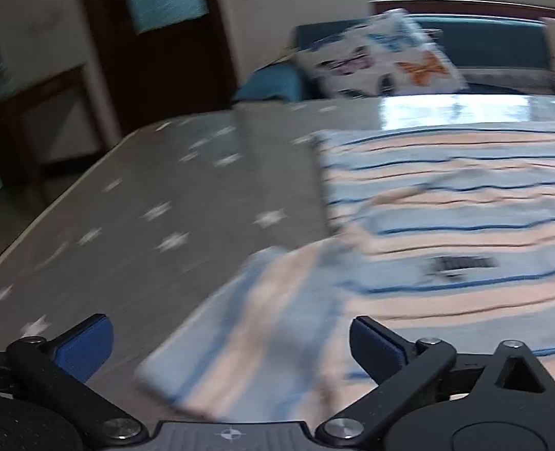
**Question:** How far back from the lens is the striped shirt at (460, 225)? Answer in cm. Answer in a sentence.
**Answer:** It's roughly 26.7 cm from the lens.

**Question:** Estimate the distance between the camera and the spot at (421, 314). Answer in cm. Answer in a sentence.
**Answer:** The spot at (421, 314) sits about 20.0 cm away.

